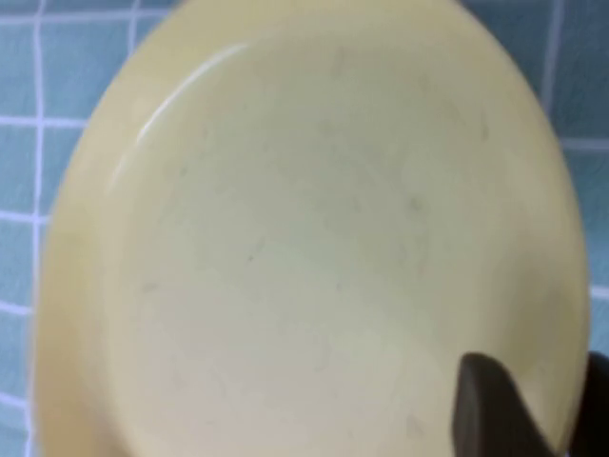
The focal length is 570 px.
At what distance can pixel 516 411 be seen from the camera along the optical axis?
0.294 feet

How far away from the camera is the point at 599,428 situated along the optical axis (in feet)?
0.336

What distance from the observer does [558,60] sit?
0.568 feet

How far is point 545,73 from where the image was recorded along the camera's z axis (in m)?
0.175

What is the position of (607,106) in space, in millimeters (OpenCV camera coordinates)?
(90, -38, 169)

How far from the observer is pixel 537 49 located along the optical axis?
6.89 inches

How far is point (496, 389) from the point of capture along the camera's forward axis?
9.6 cm

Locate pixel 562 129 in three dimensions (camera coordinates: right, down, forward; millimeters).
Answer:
(80, -32, 174)

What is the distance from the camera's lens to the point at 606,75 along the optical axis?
168 mm

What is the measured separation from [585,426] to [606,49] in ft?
0.371

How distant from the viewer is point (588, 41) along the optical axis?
16.9cm

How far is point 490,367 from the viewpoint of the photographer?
0.344 ft

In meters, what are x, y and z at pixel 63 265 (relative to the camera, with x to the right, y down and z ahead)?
(-0.092, 0.012, 0.227)
